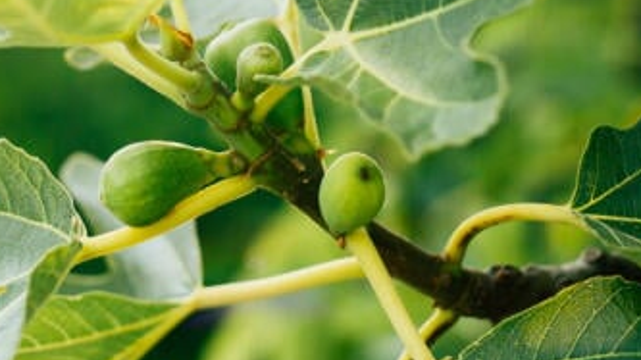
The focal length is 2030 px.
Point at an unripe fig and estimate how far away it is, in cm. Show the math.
Position in the image: (158, 178)
Edges: (102, 195), (231, 156)
Size in pixels = √((231 − 102)² + (195 − 156)²) = 135 px
Real size ≈ 3.7 cm
Depth = focal length × real size ÷ size in pixels = 2030 × 3.7 ÷ 135 = 55.6 cm
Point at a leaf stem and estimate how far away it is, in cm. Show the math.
Position in the image: (170, 218)
Edges: (77, 258), (255, 180)
Size in pixels = √((255 − 77)² + (258 − 180)²) = 194 px
Real size ≈ 5.4 cm
Depth = focal length × real size ÷ size in pixels = 2030 × 5.4 ÷ 194 = 56.5 cm
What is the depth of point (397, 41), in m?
0.533
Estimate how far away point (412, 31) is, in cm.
53.3
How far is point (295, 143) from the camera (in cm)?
57.6
